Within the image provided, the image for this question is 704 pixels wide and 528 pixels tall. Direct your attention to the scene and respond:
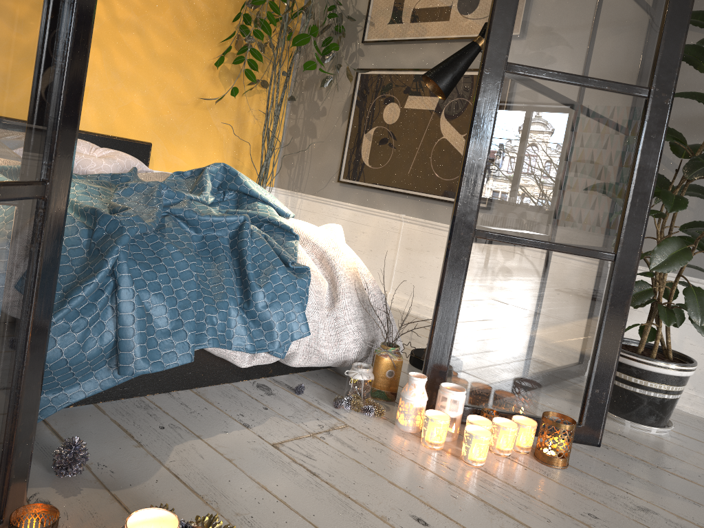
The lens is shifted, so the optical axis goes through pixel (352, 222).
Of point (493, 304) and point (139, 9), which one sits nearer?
point (493, 304)

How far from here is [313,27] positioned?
3.78 m

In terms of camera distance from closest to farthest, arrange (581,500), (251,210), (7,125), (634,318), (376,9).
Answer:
1. (7,125)
2. (581,500)
3. (251,210)
4. (634,318)
5. (376,9)

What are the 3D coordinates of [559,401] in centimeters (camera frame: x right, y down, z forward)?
(71, 61, 208)

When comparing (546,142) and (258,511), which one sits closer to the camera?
(258,511)

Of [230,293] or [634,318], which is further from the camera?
[634,318]

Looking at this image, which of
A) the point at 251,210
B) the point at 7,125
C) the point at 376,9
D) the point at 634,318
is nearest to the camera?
the point at 7,125

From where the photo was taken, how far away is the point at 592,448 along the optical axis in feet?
6.84

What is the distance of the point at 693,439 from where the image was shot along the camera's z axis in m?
2.37

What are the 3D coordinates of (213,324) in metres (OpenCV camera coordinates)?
(-0.42, 0.30, 1.82)

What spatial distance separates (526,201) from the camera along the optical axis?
6.65ft

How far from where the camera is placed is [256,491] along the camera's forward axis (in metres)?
1.44

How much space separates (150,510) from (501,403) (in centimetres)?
140

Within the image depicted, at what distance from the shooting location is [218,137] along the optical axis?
439 cm

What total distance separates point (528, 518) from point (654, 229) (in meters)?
1.83

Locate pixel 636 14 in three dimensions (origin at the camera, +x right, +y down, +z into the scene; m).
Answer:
(0.93, -0.68, 1.98)

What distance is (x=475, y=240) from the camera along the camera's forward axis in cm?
203

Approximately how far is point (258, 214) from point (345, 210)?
1.99 meters

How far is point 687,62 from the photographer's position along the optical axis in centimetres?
233

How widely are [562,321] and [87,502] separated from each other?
1.51m

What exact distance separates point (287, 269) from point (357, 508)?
2.87 ft

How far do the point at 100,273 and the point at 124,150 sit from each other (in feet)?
8.09

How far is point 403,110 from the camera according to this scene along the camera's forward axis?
3.97 m
